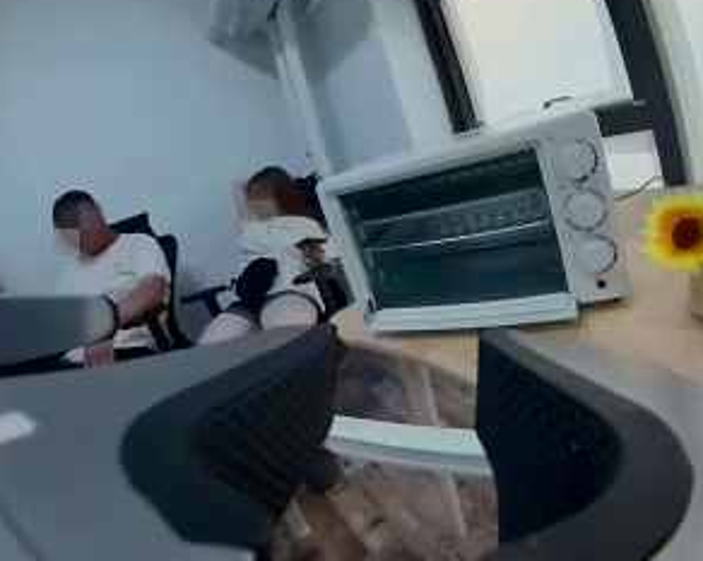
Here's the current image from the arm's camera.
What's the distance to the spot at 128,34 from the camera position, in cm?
166.9
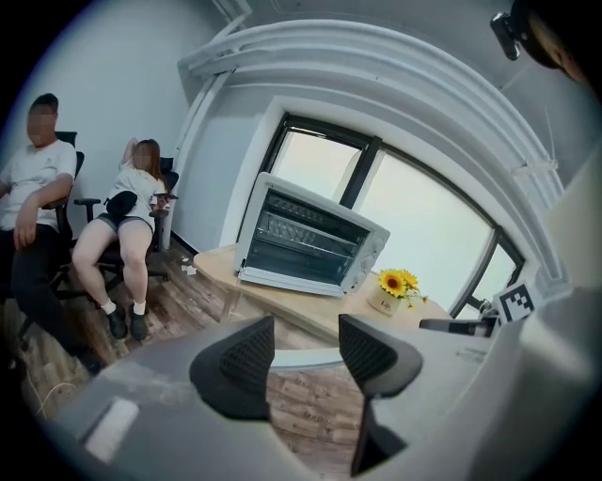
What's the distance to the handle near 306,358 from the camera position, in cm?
21.2
